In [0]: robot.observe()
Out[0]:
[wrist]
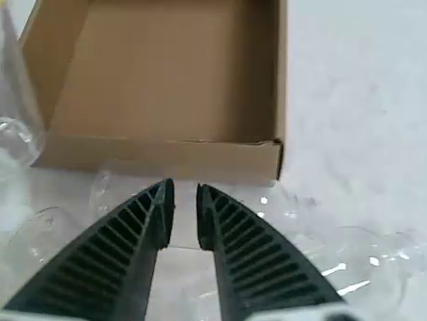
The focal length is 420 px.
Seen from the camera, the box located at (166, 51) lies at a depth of 0.288 m.
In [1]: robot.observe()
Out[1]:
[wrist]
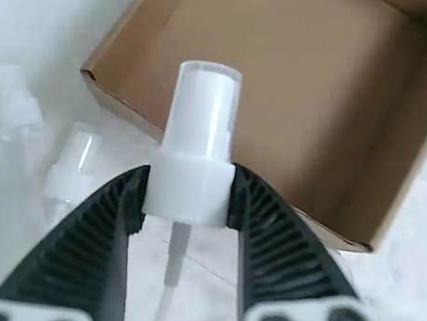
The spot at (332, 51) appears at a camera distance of 0.248 m.
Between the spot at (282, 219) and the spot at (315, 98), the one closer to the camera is the spot at (282, 219).
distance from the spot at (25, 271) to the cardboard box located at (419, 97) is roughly 0.212 m
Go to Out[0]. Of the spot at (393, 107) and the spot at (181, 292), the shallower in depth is the spot at (181, 292).
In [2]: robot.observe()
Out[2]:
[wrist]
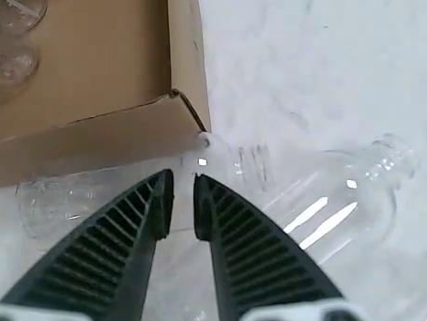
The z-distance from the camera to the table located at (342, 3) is 0.224 m.
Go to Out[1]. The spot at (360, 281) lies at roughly 0.228 m from the camera.
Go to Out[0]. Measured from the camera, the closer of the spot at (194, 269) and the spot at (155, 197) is the spot at (155, 197).
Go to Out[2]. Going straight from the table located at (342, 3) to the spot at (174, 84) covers 0.113 m.
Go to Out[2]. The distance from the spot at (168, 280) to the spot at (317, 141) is 0.091 m.
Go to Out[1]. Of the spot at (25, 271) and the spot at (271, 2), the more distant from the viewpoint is the spot at (271, 2).
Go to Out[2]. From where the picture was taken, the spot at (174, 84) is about 0.173 m away.
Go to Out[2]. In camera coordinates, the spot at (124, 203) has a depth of 0.122 m.
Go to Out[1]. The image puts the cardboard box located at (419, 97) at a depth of 0.230 m.
